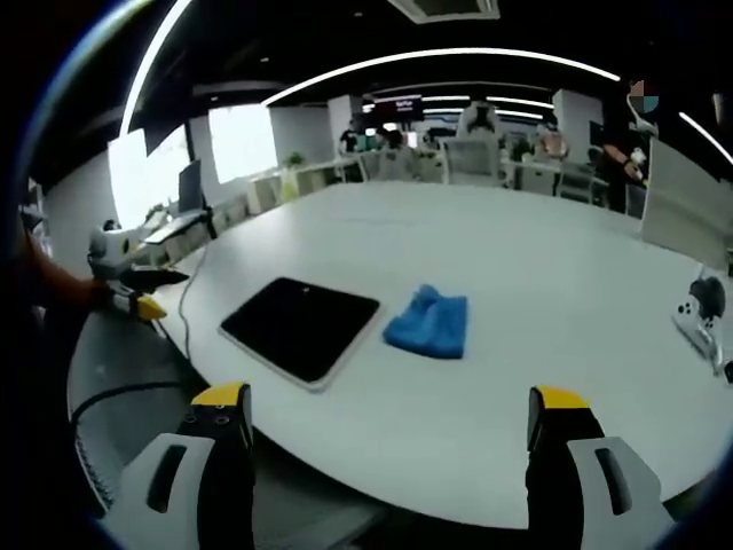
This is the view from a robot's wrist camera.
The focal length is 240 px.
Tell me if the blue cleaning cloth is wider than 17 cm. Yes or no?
No

